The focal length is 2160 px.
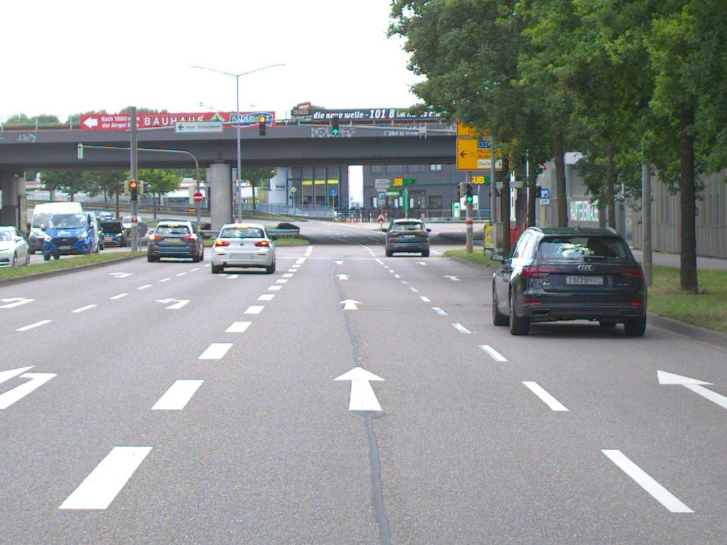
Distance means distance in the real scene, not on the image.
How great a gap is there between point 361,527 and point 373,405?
6807 mm

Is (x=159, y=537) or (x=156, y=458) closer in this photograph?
(x=159, y=537)

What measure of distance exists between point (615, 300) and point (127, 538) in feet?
57.5

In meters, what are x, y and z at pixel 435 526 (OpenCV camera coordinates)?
(0.36, 1.26, 10.80)

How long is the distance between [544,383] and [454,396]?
1530 mm

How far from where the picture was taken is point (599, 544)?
1020cm

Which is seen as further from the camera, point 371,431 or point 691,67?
point 691,67

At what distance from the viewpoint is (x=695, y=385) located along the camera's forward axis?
65.8 feet

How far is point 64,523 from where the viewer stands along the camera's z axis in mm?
10722

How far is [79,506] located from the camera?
11301 millimetres

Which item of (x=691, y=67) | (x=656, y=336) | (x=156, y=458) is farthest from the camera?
(x=691, y=67)

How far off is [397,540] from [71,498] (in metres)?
2.11

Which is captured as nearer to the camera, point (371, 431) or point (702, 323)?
point (371, 431)

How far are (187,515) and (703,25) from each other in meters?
21.7

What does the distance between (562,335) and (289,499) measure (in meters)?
15.8

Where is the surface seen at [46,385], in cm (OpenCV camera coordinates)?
(-281, 100, 1919)

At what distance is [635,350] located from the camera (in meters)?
25.2

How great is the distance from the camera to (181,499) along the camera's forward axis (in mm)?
11714

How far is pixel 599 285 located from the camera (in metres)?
27.2

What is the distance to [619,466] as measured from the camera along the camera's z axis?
1354 centimetres

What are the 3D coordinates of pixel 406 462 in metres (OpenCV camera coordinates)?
(0.27, 1.18, 13.58)

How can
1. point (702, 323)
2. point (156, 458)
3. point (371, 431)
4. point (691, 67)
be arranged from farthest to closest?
point (691, 67)
point (702, 323)
point (371, 431)
point (156, 458)

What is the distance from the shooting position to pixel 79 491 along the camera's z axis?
12.0m
